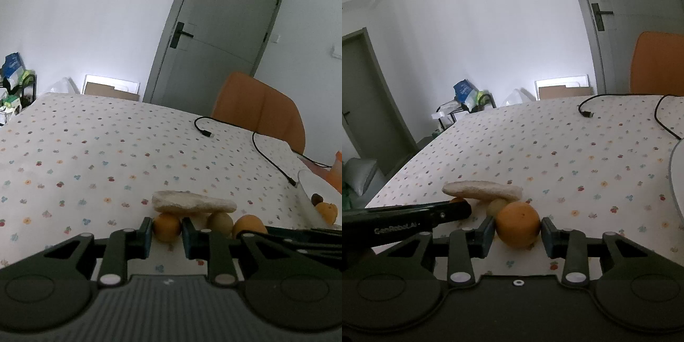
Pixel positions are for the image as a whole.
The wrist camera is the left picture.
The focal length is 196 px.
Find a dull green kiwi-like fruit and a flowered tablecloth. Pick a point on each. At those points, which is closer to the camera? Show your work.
Dull green kiwi-like fruit: at (220, 222), depth ≈ 17.0 cm
Flowered tablecloth: at (91, 158), depth ≈ 22.3 cm
Compare the depths: 17.0 < 22.3
Closer: dull green kiwi-like fruit
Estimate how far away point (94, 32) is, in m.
1.134
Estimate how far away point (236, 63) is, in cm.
141.7
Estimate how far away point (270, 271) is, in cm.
5.9
